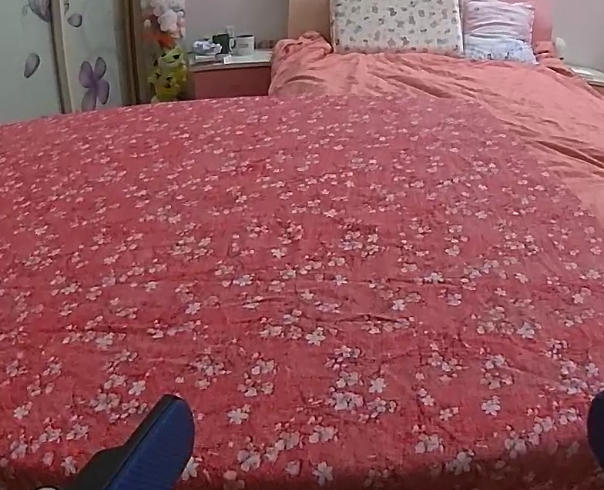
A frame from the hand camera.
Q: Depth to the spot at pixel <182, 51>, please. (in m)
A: Roughly 2.268 metres.
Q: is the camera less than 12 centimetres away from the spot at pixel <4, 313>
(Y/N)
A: N
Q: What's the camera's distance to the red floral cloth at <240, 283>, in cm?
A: Maybe 30.9 centimetres.
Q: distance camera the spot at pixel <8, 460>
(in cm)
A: Close to 19.3 centimetres.
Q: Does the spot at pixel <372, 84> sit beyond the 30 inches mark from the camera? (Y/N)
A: Y
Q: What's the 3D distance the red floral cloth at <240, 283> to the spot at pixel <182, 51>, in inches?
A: About 90.0 inches apart.
